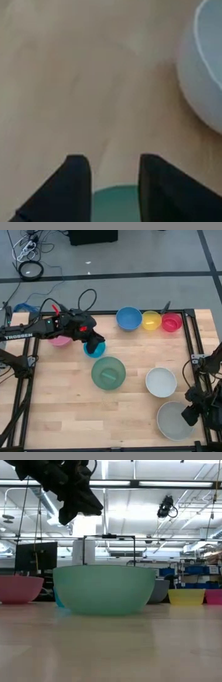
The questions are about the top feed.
| the spot at (187, 61) distance from lens (m) | 0.41 |
| sensor-to-spot at (147, 92) distance (m) | 0.44 |
| the spot at (211, 96) distance from lens (m) | 0.39 |
| camera depth of the spot at (95, 126) (m) | 0.39 |
| the spot at (191, 144) depth value (m) | 0.44 |
